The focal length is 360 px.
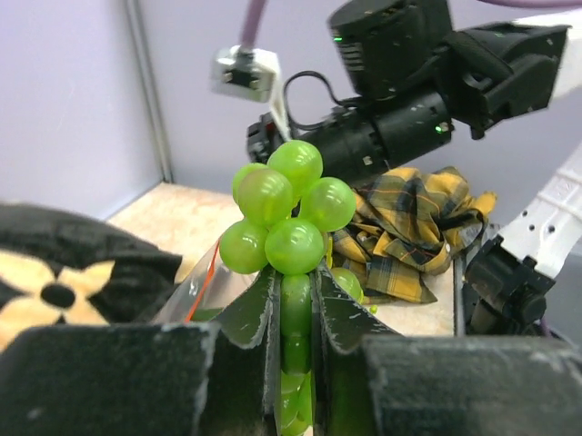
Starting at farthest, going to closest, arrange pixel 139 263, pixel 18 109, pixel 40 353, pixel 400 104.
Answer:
1. pixel 18 109
2. pixel 139 263
3. pixel 400 104
4. pixel 40 353

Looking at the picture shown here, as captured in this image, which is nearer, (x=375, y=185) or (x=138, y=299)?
(x=138, y=299)

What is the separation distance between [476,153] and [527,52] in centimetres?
48.1

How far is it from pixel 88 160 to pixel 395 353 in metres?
0.837

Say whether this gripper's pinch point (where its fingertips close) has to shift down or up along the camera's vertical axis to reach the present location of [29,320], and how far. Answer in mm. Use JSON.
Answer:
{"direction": "down", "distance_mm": 80}

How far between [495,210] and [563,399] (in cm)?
79.6

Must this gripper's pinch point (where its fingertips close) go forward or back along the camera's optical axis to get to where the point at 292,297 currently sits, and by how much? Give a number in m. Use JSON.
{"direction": "back", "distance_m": 0.037}

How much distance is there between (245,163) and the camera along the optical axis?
863mm

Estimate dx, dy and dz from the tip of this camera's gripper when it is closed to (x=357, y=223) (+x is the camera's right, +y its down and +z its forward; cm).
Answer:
(11.1, -1.0, 49.1)

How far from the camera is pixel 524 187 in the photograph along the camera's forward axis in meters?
0.680

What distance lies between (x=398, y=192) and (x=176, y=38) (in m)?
0.567

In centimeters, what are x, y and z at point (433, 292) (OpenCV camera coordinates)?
(22.5, 12.0, 57.8)

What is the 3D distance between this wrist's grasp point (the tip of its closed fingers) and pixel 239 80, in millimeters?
136

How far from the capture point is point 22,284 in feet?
1.178

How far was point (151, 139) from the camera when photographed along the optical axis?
896 mm

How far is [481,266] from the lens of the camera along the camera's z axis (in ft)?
1.433

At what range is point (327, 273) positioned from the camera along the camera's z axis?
122 millimetres

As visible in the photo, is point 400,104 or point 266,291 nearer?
point 266,291

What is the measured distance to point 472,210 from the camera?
584mm

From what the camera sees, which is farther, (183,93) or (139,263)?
(183,93)

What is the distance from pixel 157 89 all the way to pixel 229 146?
21.6 cm

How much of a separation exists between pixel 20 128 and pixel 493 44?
698mm

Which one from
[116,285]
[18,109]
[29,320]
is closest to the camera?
[29,320]

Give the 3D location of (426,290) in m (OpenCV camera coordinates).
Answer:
(0.211, 0.115, 0.569)

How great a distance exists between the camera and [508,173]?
676mm

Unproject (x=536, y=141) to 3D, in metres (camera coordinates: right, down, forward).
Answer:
(0.433, -0.139, 0.630)

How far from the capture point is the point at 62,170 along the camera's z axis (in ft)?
2.236
